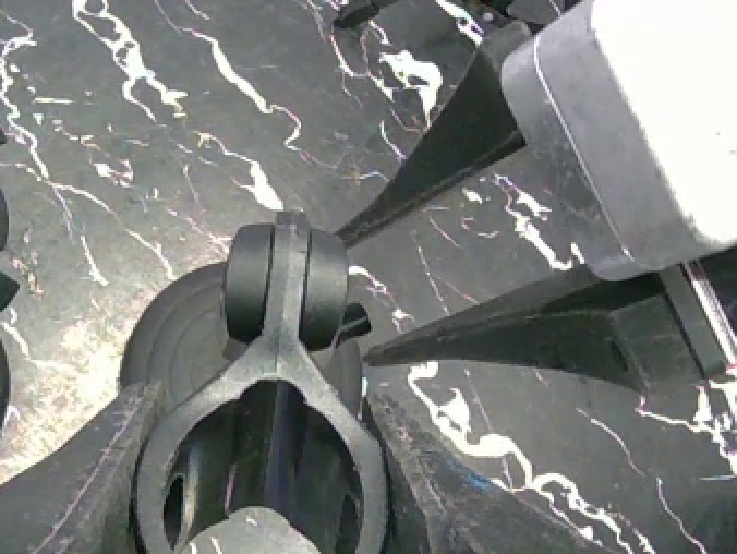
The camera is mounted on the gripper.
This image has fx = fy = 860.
[request] Would you say pixel (295, 387) is behind pixel (216, 273), depth-wise, from the camera's view? True or false?
[reply] False
[request] Please report how much more distance separates the camera from pixel (177, 275) than from pixel (343, 472). Give it in centimetres.
[reply] Roughly 32.3 cm
[request] camera to pixel (485, 378) distance pls
Give it in centimetres.
[reply] Roughly 47.5 cm
[request] Under 30 cm from the camera, pixel (618, 184)? True or false?
[reply] True
[request] Find the distance between pixel (618, 184) and pixel (701, 404). Give it in centimetres.
[reply] Roughly 43.0 cm
[request] Estimate the distance from the camera to pixel (701, 404). Give it in centimetres.
[reply] Roughly 52.6 cm
